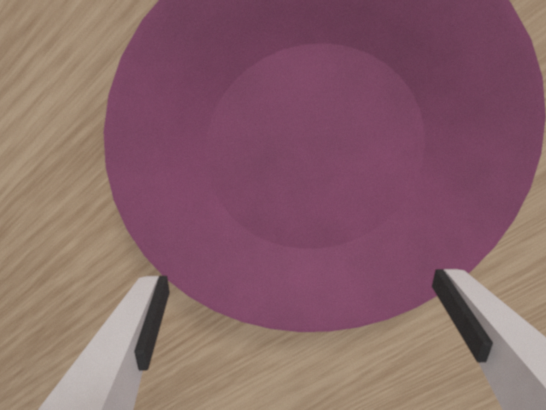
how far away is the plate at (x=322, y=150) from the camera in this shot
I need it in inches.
The plate at (x=322, y=150) has a depth from the camera of 6.7 inches.
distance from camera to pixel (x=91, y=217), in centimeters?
The depth of pixel (x=91, y=217) is 18.9 centimeters.
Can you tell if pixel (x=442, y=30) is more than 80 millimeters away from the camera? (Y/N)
Y
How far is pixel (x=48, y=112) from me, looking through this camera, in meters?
The distance from the camera to pixel (x=48, y=112) is 0.165 meters.
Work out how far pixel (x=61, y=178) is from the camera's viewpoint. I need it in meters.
The range from the camera to pixel (x=61, y=178) is 0.180 meters.
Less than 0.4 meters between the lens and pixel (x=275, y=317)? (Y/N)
Y
